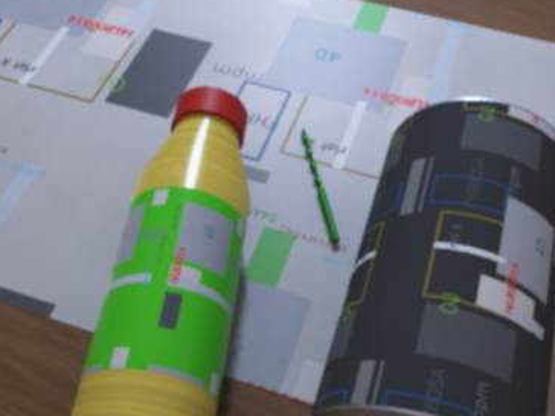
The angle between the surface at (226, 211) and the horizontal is 49 degrees.
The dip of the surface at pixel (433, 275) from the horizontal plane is 16 degrees.
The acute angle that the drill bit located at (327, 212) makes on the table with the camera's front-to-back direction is 11 degrees.
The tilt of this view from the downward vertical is 36 degrees.
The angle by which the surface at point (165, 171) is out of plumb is 71 degrees.
